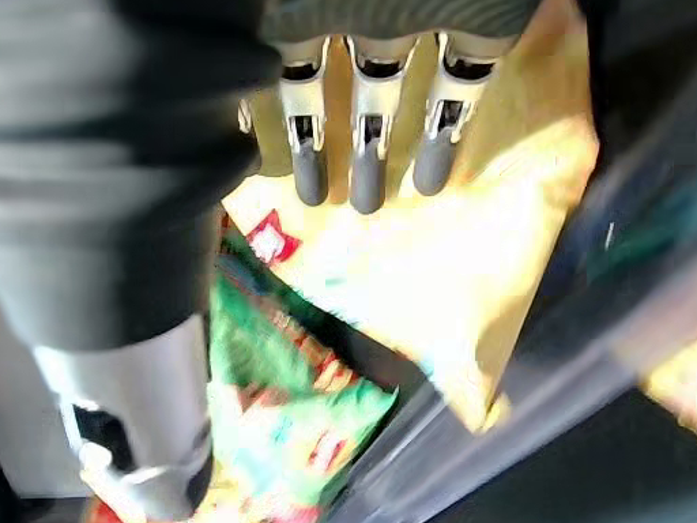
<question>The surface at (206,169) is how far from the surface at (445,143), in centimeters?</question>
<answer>~8.4 cm</answer>
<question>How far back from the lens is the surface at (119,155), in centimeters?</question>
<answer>~4.7 cm</answer>
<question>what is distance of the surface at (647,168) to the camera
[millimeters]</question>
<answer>~140 mm</answer>
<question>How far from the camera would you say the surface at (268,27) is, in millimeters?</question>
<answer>~77 mm</answer>
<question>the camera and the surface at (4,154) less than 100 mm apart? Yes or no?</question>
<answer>yes</answer>
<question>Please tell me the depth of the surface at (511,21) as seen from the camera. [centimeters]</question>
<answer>~8.1 cm</answer>
